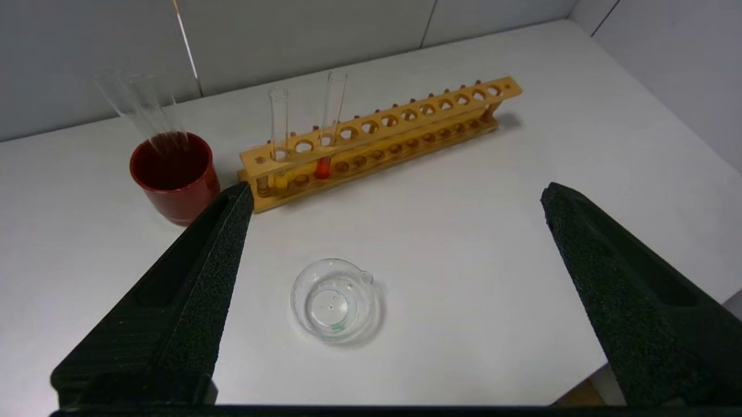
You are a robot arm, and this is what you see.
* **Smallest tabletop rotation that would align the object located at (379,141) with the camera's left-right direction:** 28 degrees
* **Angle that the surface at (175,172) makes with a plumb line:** 20 degrees
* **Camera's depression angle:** 59 degrees
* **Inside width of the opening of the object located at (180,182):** 73 millimeters
